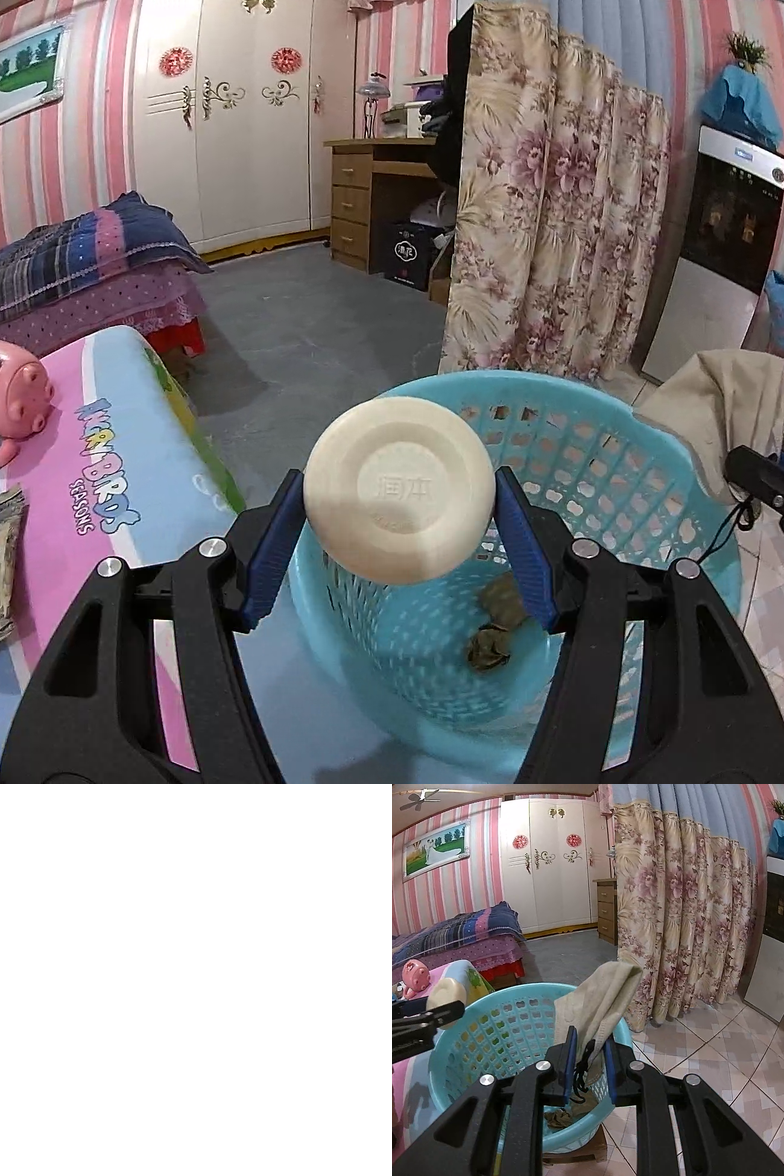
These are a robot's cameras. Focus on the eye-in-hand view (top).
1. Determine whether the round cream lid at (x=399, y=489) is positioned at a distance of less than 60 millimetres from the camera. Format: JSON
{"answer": false}
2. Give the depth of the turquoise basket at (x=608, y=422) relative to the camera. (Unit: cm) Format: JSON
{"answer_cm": 23.9}
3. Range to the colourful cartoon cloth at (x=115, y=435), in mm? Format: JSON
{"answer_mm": 209}
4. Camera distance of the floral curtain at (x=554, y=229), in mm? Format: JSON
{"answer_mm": 625}
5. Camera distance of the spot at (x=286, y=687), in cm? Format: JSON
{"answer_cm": 10.9}
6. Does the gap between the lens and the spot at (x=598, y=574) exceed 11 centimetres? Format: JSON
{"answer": false}
